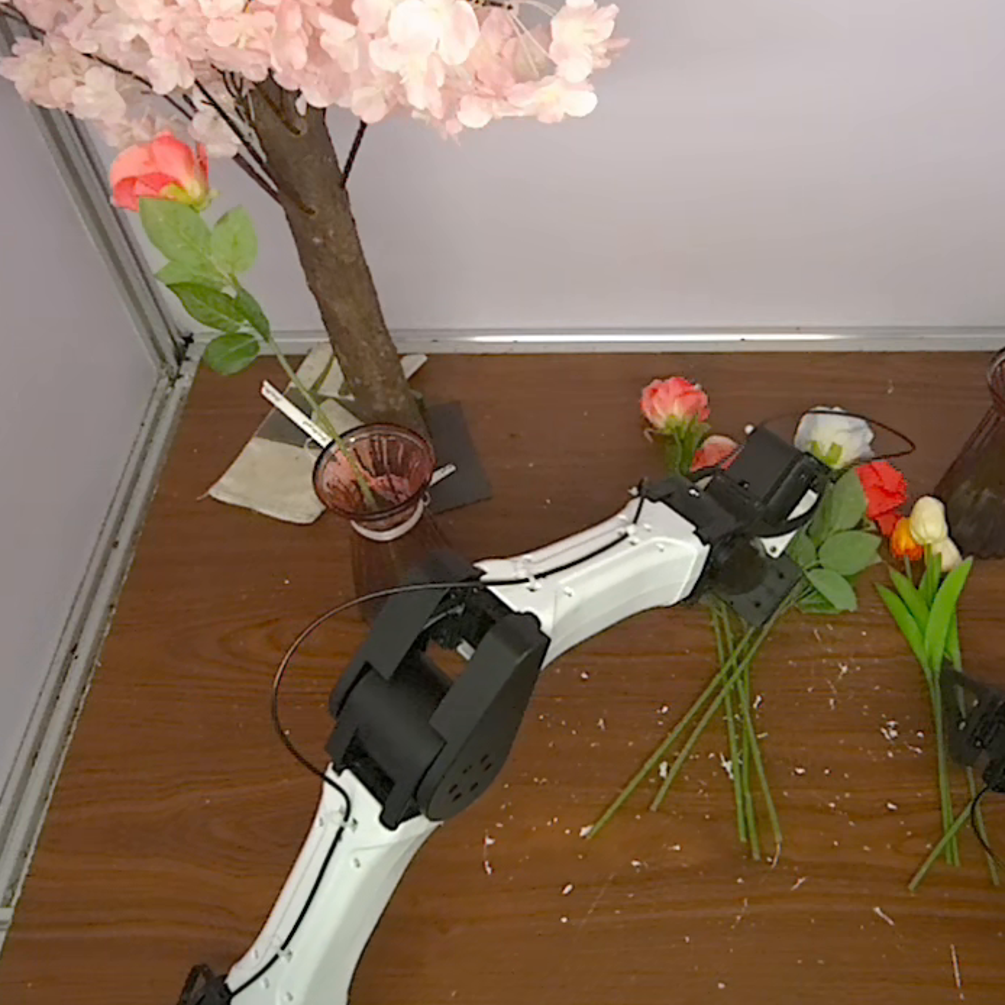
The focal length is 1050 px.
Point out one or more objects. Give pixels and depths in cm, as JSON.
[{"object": "pink orange rose", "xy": [203, 254], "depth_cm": 78.7}, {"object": "beige paper sheet", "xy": [267, 469], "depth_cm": 112.0}, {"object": "orange tulip", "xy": [904, 537], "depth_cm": 101.6}]
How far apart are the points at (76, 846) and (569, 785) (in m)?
0.417
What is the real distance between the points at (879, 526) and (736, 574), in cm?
32.4
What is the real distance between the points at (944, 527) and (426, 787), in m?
0.617
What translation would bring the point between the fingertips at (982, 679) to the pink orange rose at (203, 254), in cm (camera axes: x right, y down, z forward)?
-60.9, -33.6, -7.1
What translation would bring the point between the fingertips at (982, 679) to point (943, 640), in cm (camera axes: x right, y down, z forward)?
-0.1, -1.3, 9.6
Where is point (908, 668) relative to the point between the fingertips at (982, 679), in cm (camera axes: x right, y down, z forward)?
-2.8, 1.5, 11.1
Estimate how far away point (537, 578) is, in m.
0.614
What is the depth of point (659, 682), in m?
0.958
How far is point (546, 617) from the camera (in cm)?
58.8
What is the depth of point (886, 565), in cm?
102.2
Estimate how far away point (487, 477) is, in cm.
112.1
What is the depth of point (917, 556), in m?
1.020
